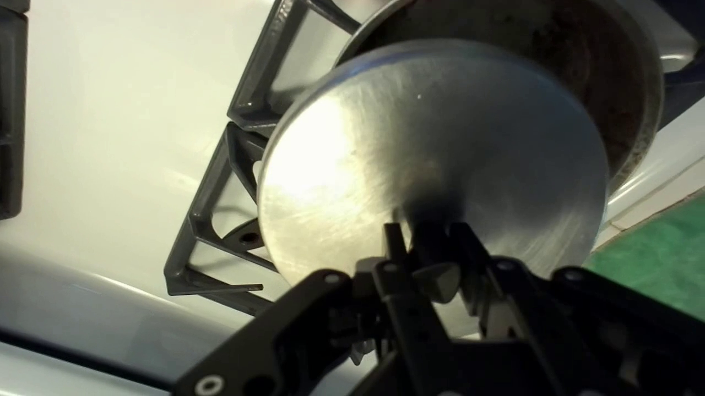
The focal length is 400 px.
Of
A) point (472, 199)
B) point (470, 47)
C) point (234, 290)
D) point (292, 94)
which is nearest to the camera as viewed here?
point (470, 47)

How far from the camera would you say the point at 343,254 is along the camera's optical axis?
182 millimetres

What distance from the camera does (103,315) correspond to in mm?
467

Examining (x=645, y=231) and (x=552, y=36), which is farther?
(x=645, y=231)

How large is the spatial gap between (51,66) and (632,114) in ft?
1.249

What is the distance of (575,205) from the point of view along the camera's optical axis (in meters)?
0.166

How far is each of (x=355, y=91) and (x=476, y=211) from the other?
0.071 m

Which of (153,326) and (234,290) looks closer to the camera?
(234,290)

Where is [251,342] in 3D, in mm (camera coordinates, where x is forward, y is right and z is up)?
(94, -24, -33)

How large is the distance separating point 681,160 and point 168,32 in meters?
0.378

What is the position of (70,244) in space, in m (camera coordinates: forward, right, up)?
(0.425, -0.299, -0.046)

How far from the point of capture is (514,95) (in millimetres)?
142

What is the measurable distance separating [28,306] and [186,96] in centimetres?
32.5

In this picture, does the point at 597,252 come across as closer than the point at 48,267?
Yes

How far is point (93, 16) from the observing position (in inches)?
10.83

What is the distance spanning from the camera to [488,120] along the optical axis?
14.7 centimetres

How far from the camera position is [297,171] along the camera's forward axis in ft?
0.523

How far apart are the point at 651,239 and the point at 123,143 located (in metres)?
0.452

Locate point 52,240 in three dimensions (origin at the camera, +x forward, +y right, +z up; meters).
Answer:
(0.422, -0.316, -0.041)

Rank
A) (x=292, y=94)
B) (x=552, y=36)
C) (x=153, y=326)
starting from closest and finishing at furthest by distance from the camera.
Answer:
1. (x=552, y=36)
2. (x=292, y=94)
3. (x=153, y=326)

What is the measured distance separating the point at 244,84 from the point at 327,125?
16.7 cm

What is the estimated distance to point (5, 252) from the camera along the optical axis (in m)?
0.430

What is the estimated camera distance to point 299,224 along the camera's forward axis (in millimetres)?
174
